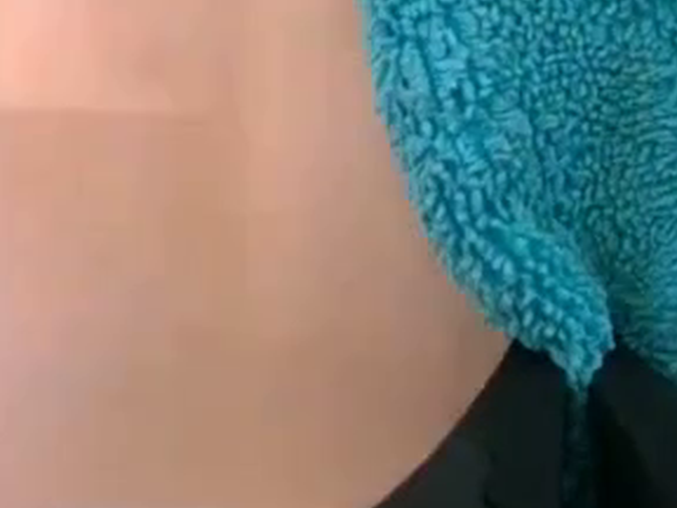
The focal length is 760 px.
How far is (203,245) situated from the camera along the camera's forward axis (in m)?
0.13

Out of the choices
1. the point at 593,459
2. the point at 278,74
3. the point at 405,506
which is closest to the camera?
the point at 405,506

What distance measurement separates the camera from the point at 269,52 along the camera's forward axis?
12.5cm

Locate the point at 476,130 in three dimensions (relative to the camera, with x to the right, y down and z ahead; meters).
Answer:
(0.019, -0.017, 0.105)

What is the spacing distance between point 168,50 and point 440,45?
4.7 cm

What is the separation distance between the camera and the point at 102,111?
133mm

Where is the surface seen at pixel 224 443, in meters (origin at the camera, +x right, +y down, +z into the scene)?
(-0.017, 0.029, 0.126)

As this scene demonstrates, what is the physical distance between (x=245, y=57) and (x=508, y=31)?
43mm

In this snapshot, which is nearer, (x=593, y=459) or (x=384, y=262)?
(x=593, y=459)

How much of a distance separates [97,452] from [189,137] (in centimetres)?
5.2

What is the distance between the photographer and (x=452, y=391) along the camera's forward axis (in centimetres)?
11.5

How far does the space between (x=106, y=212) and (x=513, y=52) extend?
0.07 m

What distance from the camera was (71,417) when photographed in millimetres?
134

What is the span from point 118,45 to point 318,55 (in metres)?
0.03

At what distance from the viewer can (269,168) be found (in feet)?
0.41

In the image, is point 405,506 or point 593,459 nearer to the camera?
point 405,506

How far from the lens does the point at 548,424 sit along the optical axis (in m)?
0.07

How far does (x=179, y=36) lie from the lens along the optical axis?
0.425ft

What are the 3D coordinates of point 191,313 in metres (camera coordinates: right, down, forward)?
(-0.022, 0.009, 0.128)

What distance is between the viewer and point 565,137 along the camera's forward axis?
10.6cm

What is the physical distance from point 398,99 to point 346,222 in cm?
2.2

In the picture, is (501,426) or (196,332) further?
(196,332)

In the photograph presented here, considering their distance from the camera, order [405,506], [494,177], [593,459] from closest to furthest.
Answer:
[405,506], [593,459], [494,177]
